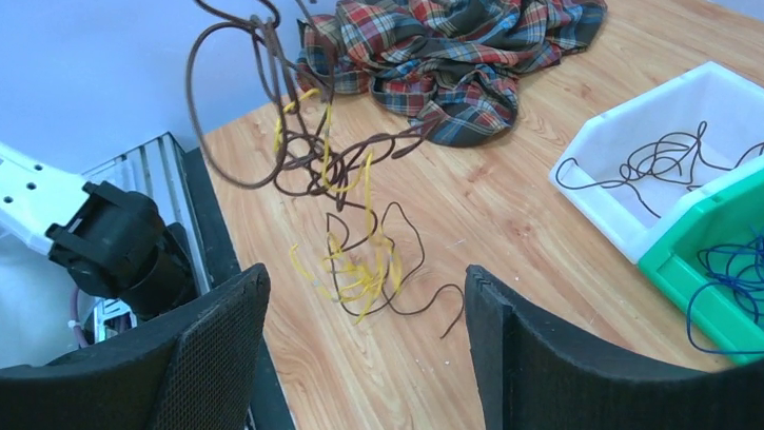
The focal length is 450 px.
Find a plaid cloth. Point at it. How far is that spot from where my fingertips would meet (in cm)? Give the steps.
Where the fingertips would meet: at (367, 276), depth ≈ 14.9 cm
Plaid cloth: at (437, 50), depth ≈ 55.3 cm
Forward = object depth - fingertip depth = 55.3 - 14.9 = 40.4 cm
Right of the fingertips ≈ 7.0 cm
Down from the fingertips ≈ -22.3 cm
Straight-line distance = √(forward² + right² + down²) = √(40.4² + 7.0² + (-22.3)²) = 46.7 cm
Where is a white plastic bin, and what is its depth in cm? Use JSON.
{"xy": [707, 95], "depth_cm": 43.4}
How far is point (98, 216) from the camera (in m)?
0.388
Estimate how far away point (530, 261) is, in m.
0.431
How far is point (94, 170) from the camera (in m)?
0.686
